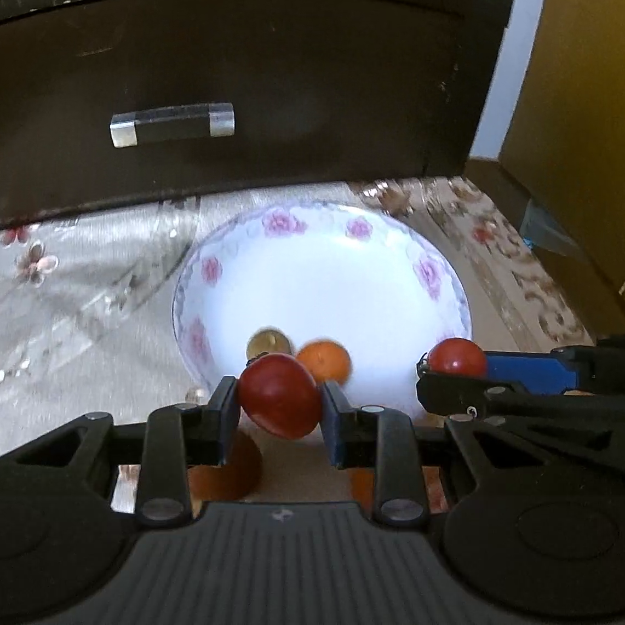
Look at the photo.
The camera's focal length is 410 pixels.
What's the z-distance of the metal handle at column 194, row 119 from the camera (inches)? 10.2
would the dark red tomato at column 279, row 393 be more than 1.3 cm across yes
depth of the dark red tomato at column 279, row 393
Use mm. 136
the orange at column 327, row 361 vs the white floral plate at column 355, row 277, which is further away white floral plate
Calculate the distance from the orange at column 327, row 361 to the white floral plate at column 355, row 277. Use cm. 8.6
